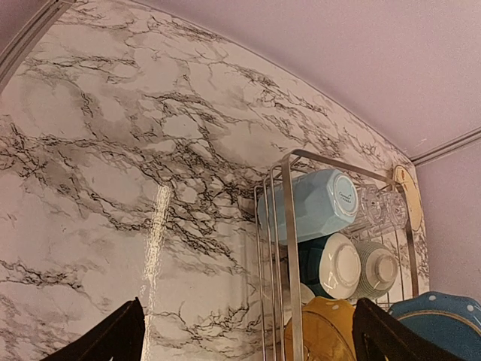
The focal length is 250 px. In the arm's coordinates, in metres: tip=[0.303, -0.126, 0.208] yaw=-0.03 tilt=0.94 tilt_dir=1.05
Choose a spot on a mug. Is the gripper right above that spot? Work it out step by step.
Mug: at (316, 203)
Going straight down, the gripper lands at: (152, 289)
Gap right in the picture: about 0.139 m
Gap up in the picture: about 0.090 m
Picture right, in the arm's axes = (cos(yaw), sin(yaw)) = (cos(-0.03), sin(-0.03)) = (1.000, -0.030)
Picture up, in the arm's axes = (-sin(yaw), cos(yaw)) = (0.030, 1.000)
Move = gap right * picture right + gap up * picture up = 0.139 * (1.000, -0.030) + 0.090 * (0.030, 1.000) = (0.142, 0.086) m
Goal = tip + move = (0.303, -0.126) + (0.142, 0.086) = (0.445, -0.040) m
Length of the move = sqrt(0.142^2 + 0.086^2) = 0.166 m
Lined up (within 0.02 m)? 0.166 >= 0.02, so no
